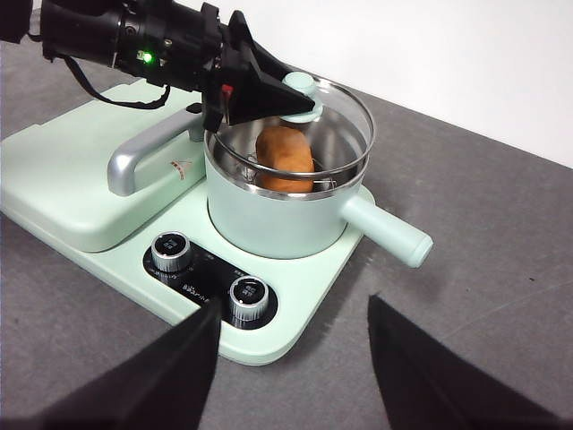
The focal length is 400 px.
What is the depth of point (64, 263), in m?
0.420
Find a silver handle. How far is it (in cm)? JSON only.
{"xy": [130, 152], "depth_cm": 36.5}
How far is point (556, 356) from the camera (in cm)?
41.4
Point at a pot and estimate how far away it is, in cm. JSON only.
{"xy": [273, 224], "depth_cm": 36.0}
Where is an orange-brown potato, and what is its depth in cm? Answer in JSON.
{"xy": [283, 148], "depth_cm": 37.5}
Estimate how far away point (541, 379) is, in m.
0.394
